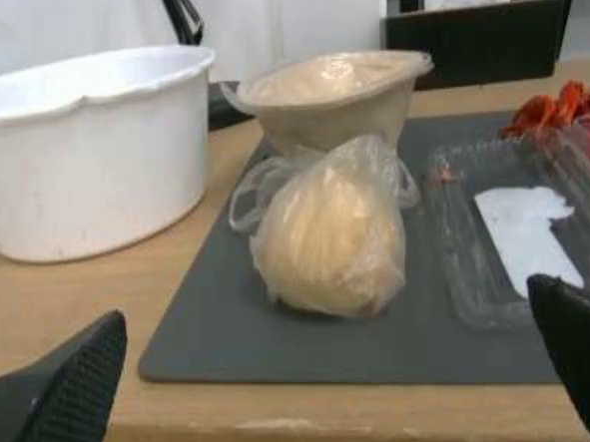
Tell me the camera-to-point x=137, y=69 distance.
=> 50.8 centimeters.
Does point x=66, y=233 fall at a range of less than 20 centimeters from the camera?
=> No.
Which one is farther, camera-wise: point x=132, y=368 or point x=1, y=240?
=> Point x=1, y=240.
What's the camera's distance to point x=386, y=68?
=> 50.0 centimeters.
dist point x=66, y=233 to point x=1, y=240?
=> 6.0 centimeters.
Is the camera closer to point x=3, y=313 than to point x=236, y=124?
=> Yes.
